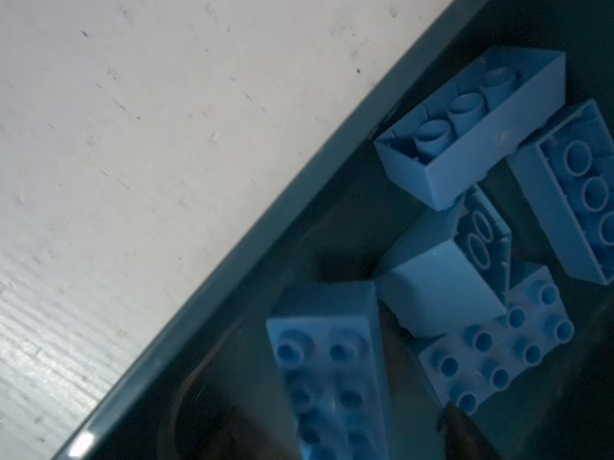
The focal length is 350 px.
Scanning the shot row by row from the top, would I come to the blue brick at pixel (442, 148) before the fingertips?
yes

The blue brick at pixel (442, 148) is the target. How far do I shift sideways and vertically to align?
3.6 cm to the right / 5.7 cm up

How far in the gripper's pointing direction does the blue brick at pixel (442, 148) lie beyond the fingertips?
5.6 cm

